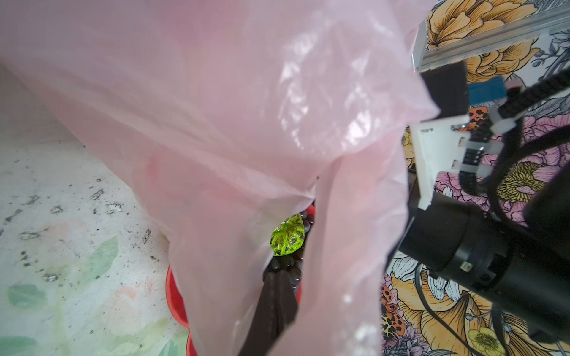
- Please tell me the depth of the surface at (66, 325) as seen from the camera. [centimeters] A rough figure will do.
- 15 centimeters.
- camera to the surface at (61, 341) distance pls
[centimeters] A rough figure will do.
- I'd estimate 15 centimeters.
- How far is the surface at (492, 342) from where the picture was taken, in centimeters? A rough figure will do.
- 49 centimeters.
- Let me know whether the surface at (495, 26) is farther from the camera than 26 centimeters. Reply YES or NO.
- YES.
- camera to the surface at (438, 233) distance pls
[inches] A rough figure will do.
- Looks like 6 inches.
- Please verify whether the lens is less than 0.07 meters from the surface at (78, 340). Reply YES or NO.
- NO.
